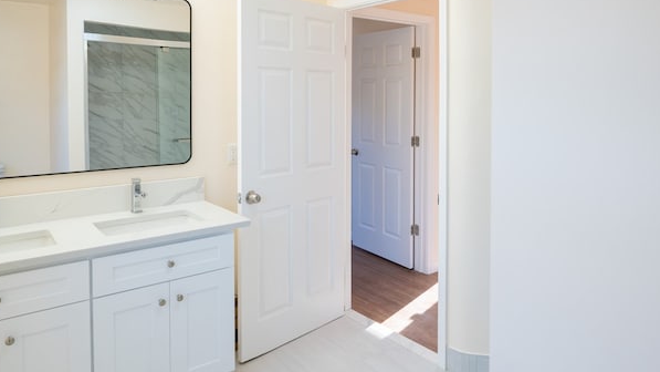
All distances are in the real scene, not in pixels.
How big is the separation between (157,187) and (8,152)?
64cm

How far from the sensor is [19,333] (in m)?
1.71

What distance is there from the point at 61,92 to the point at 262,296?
1.37 metres

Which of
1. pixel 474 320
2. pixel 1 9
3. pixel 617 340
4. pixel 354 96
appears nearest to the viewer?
pixel 617 340

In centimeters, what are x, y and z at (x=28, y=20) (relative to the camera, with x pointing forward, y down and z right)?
(207, -68, -124)

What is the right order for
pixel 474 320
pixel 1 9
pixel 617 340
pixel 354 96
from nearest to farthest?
pixel 617 340 → pixel 1 9 → pixel 474 320 → pixel 354 96

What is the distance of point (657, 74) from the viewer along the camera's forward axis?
1.10m

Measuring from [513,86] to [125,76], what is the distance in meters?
1.78

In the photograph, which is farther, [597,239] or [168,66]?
[168,66]

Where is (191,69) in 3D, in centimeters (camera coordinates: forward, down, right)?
(256, -59, -70)

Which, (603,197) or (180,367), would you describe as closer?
(603,197)

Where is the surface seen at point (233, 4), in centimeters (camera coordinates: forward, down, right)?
(268, -97, -51)

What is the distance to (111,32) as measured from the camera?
2297 mm

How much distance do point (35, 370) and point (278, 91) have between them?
160 centimetres

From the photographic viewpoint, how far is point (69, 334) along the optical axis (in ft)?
5.94

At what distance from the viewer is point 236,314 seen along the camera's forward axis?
2761 mm

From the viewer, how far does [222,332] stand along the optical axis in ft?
7.33

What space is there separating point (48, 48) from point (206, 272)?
1.16 meters

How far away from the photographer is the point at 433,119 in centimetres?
389

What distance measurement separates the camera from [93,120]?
2275 mm

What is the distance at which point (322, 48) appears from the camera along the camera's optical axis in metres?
2.81

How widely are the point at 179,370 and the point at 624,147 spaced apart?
72.4 inches

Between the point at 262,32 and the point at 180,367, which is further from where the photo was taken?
the point at 262,32
